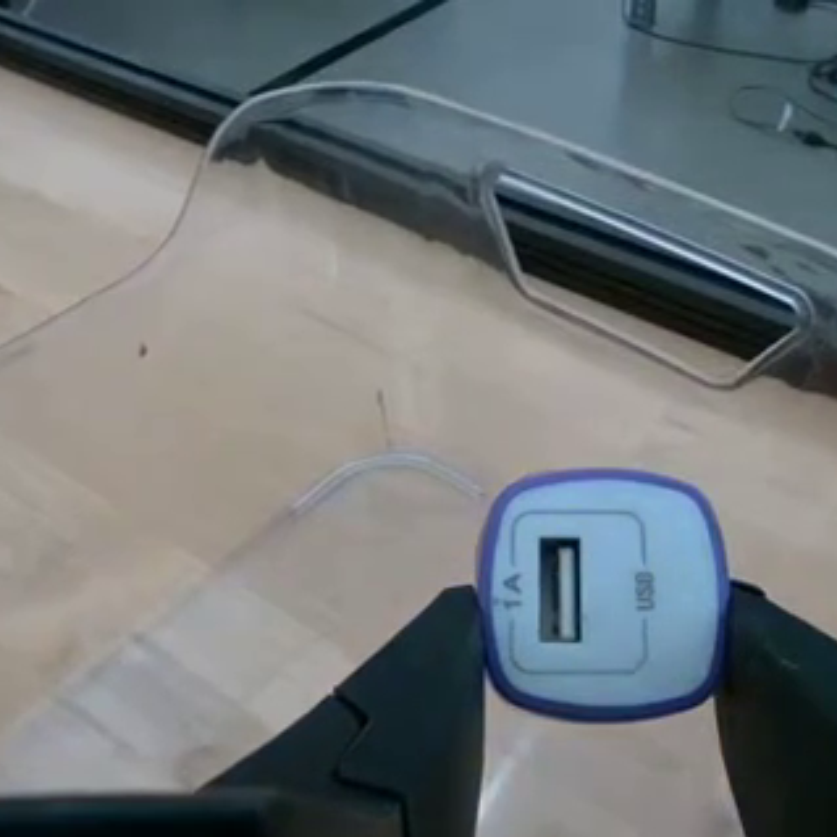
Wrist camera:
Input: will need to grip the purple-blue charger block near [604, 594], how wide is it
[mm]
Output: 29 mm or so.
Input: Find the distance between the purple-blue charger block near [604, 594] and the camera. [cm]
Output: Close to 10 cm.
